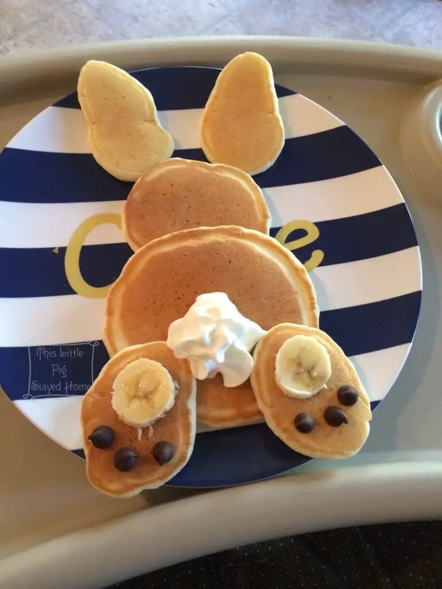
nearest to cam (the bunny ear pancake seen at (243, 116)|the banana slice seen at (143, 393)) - The banana slice
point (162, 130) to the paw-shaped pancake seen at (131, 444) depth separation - 0.072 metres
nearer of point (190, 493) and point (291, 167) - Point (190, 493)
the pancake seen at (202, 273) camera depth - 0.441 metres
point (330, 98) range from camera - 0.527 metres
